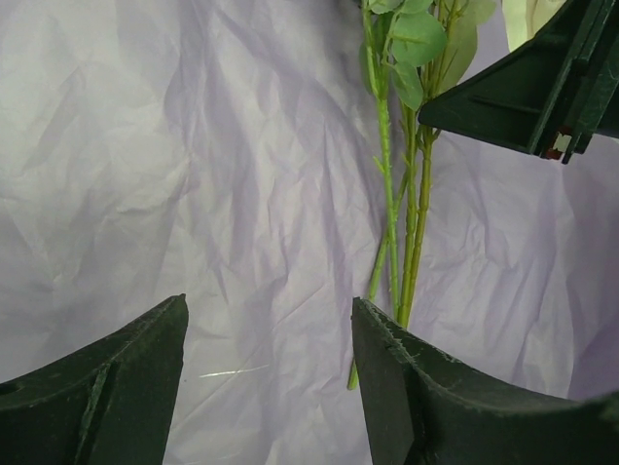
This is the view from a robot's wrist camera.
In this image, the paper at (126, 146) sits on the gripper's left.
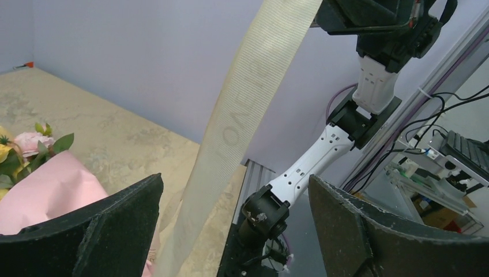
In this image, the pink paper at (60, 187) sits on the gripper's left.
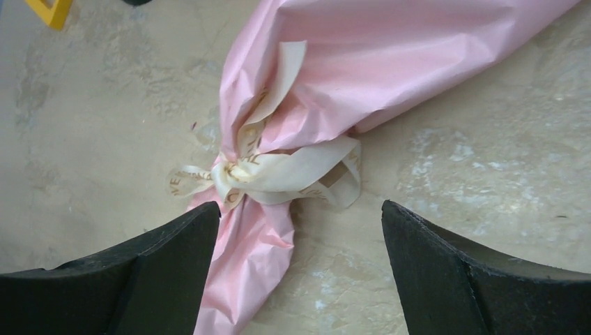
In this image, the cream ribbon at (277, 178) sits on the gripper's left.
